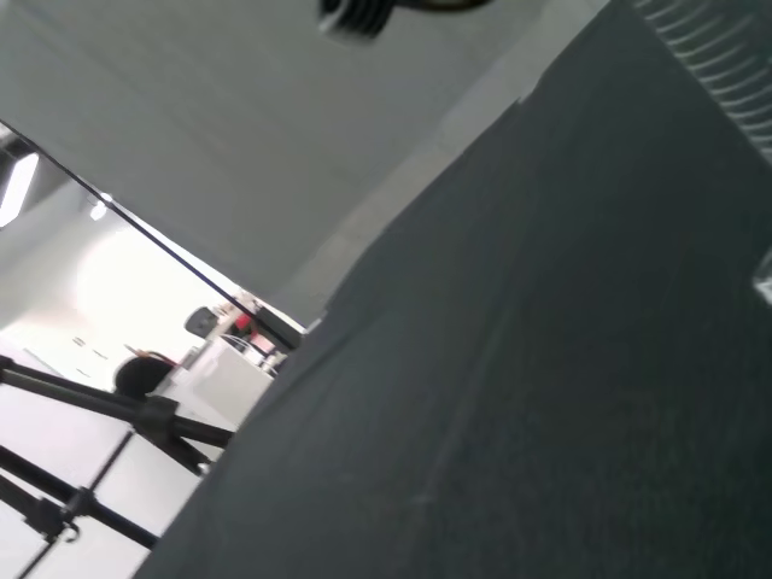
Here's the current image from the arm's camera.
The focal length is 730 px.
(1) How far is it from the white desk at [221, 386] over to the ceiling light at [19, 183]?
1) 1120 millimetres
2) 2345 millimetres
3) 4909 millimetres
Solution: 3)
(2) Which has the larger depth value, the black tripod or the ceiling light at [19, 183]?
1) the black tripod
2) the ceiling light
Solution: 2)
